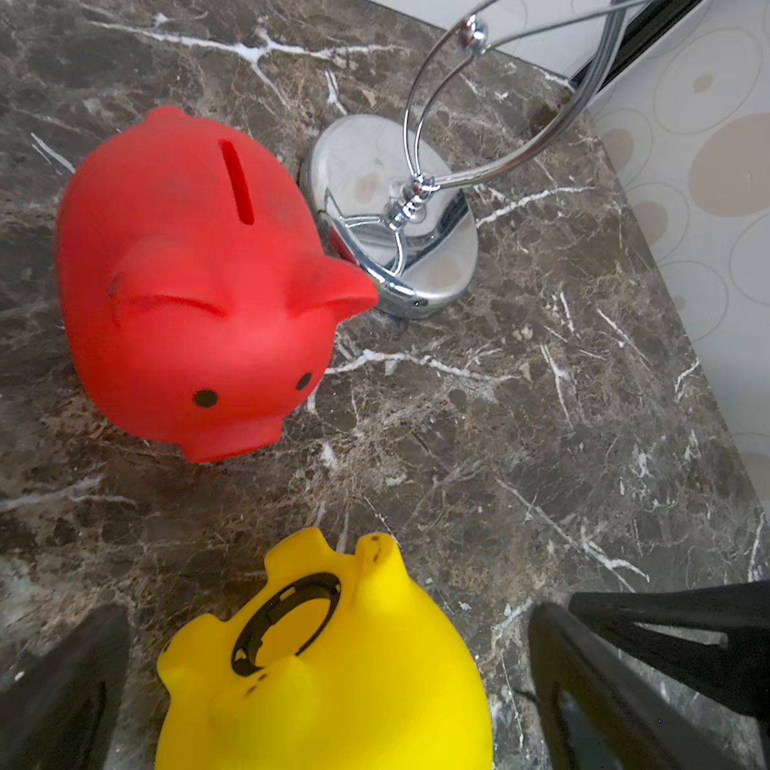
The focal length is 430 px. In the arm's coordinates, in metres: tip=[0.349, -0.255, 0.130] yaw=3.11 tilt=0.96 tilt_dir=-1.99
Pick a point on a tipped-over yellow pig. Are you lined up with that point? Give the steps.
Tipped-over yellow pig: at (336, 706)
Where the gripper would land, going straight down: (200, 601)
Gap right in the image ~ 0.018 m
Gap up in the image ~ -0.020 m
Image right, in the arm's axes = (cos(yaw), sin(yaw)) = (cos(3.11), sin(3.11)) = (-1.000, 0.032)
Image up, in the arm's axes = (-sin(yaw), cos(yaw)) = (-0.032, -1.000)
Move = gap right * image right + gap up * image up = 0.018 * (-1.000, 0.032) + (-0.020) * (-0.032, -1.000) = (-0.017, 0.021) m
New position = tip + move = (0.349, -0.255) + (-0.017, 0.021) = (0.332, -0.234) m
Distance to move = sqrt((-0.017)**2 + 0.021**2) = 0.027 m
Lined up (within 0.02 m)? 0.027 >= 0.02, so no
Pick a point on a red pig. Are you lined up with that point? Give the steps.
Red pig: at (194, 280)
Where the gripper would land, going straight down: (200, 601)
Gap right in the image ~ -0.036 m
Gap up in the image ~ 0.077 m
Image right, in the arm's axes = (cos(yaw), sin(yaw)) = (cos(3.11), sin(3.11)) = (-1.000, 0.032)
Image up, in the arm's axes = (-sin(yaw), cos(yaw)) = (-0.032, -1.000)
Move = gap right * image right + gap up * image up = -0.036 * (-1.000, 0.032) + 0.077 * (-0.032, -1.000) = (0.034, -0.078) m
New position = tip + move = (0.349, -0.255) + (0.034, -0.078) = (0.383, -0.333) m
Distance to move = sqrt(0.034**2 + (-0.078)**2) = 0.085 m
Lined up (within 0.02 m)? 0.085 >= 0.02, so no
